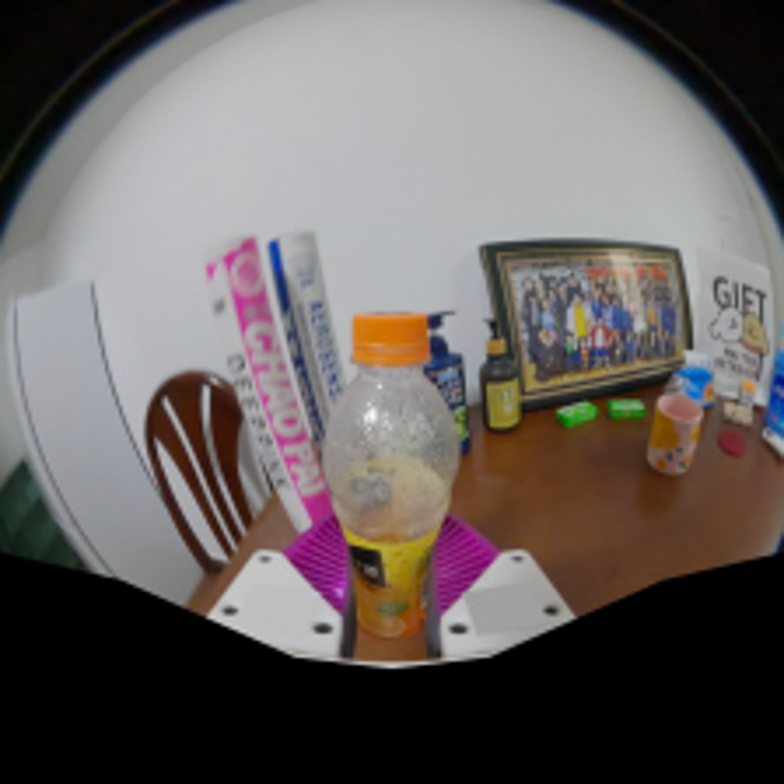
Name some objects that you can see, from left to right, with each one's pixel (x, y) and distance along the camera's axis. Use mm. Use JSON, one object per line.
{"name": "brown wooden chair", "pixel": [197, 418], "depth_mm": 620}
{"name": "blue white cardboard tube", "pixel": [295, 267], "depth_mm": 348}
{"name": "dark pump bottle", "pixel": [498, 379], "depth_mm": 514}
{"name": "small green packet", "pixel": [579, 414], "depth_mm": 505}
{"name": "framed group photo", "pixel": [579, 320], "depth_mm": 560}
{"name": "small green packet", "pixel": [617, 407], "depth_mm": 480}

